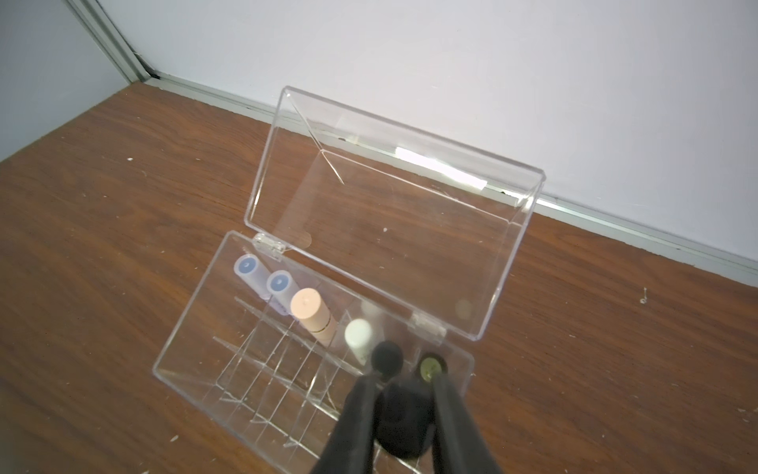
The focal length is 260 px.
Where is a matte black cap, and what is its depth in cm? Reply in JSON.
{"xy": [387, 354], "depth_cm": 17.0}
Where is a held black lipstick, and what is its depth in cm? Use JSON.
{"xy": [404, 419], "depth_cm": 8.7}
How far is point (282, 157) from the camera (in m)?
0.392
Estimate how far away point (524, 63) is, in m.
0.243
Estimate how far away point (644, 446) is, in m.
0.211
